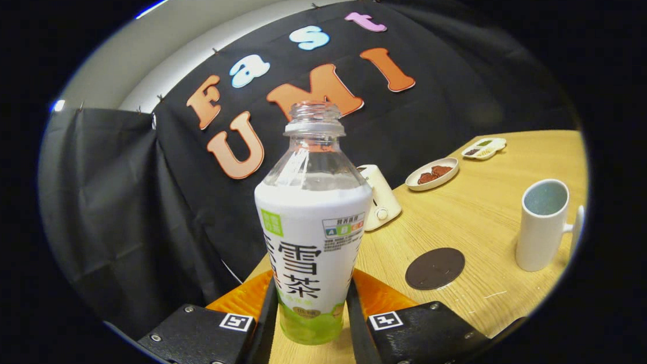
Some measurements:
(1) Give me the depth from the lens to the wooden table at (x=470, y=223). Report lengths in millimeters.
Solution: Approximately 264 mm
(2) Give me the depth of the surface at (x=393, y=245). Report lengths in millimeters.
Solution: Approximately 340 mm
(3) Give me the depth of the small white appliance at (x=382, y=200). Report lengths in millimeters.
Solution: Approximately 436 mm
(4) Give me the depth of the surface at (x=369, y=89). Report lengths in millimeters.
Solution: Approximately 734 mm
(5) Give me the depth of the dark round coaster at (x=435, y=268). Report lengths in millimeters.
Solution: Approximately 216 mm
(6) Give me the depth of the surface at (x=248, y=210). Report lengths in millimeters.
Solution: Approximately 855 mm
